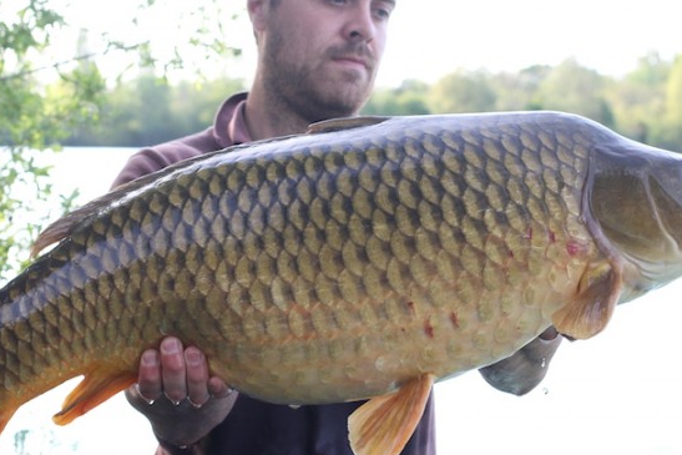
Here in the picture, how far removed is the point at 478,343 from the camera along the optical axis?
1630 mm

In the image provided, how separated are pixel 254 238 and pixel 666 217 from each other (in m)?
0.60

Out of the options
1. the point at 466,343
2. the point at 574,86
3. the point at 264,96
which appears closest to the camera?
the point at 466,343

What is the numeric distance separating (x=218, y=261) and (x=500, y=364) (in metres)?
0.69

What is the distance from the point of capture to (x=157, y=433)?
207cm

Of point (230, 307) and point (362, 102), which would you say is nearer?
point (230, 307)

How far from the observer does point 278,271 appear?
64.9 inches

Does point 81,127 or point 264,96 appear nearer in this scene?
point 264,96

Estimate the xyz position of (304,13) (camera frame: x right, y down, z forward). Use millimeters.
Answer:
(-82, -489, 2591)

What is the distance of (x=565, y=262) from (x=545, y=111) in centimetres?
24

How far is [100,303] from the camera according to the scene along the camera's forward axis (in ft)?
5.63

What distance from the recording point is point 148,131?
55.8ft

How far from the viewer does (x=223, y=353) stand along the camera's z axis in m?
1.71

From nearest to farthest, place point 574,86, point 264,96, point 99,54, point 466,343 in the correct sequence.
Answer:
point 466,343
point 264,96
point 99,54
point 574,86

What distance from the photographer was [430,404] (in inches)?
94.2

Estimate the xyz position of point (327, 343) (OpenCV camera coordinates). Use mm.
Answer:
(-20, 165, 1645)

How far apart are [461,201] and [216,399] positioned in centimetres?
56

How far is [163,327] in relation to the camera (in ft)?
5.62

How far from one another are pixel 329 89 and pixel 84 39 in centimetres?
171

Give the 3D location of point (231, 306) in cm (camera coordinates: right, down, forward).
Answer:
(-16, 11, 168)

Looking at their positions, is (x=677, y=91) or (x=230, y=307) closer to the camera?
(x=230, y=307)

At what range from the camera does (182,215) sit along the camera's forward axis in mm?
1717

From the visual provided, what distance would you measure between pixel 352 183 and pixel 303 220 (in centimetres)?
9
